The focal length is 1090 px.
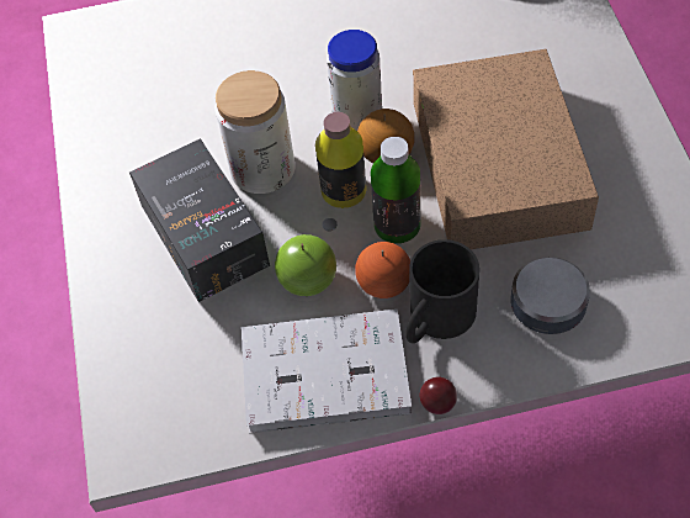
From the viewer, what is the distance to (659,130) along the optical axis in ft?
4.47

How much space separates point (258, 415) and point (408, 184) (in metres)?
0.30

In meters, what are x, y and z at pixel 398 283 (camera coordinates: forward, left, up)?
(1.214, -0.060, -0.027)

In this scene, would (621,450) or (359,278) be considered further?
(621,450)

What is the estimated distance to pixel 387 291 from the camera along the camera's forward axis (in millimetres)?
1217

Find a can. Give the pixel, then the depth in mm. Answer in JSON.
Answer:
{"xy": [550, 295], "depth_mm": 1201}

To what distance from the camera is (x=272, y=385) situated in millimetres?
1178

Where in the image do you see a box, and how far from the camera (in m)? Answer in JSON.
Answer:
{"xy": [503, 151], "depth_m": 1.275}

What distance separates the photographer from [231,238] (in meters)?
1.23

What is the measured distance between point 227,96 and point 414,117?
270 mm

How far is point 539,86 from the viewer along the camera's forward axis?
1325 mm

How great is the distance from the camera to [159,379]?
121.3 centimetres

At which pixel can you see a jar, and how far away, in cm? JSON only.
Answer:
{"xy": [354, 74], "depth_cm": 128.7}

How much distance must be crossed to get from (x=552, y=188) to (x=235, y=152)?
0.37 metres

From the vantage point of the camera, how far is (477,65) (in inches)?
53.15

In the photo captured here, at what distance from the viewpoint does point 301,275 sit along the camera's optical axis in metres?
1.21

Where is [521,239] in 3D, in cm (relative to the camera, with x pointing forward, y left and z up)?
(128.0, -20.7, 2.2)

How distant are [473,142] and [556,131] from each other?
98 mm
